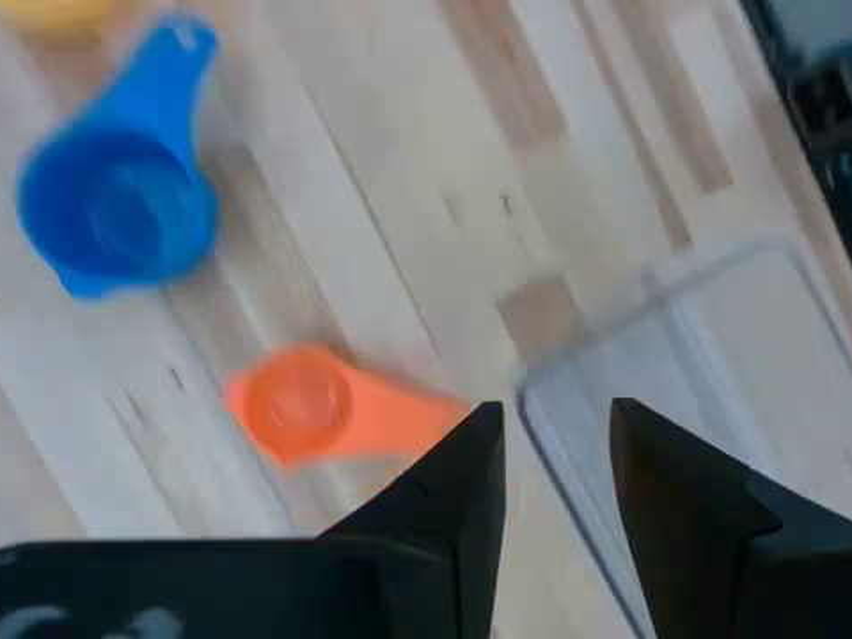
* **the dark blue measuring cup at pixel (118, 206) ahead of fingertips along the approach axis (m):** 0.216
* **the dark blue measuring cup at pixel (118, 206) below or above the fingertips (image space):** above
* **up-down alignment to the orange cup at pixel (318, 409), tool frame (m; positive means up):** -0.098
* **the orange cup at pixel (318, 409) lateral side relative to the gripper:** left
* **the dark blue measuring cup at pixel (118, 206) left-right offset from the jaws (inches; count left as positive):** 8.7
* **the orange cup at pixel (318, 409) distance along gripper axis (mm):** 188
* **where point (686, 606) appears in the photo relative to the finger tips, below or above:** below
